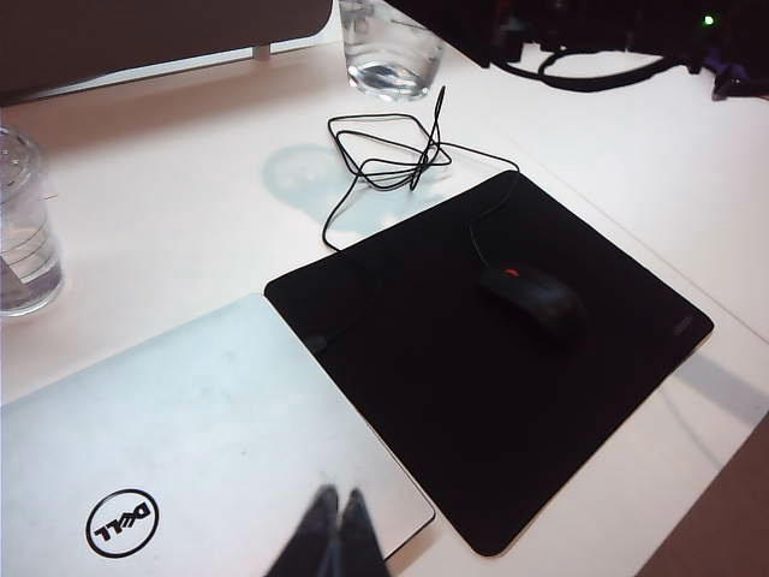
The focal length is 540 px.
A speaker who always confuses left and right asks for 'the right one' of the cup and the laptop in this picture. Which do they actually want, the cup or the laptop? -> the laptop
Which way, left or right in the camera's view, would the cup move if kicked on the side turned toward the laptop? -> right
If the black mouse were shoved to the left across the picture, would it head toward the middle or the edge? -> the middle
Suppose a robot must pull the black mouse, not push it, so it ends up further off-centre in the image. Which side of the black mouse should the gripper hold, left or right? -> right
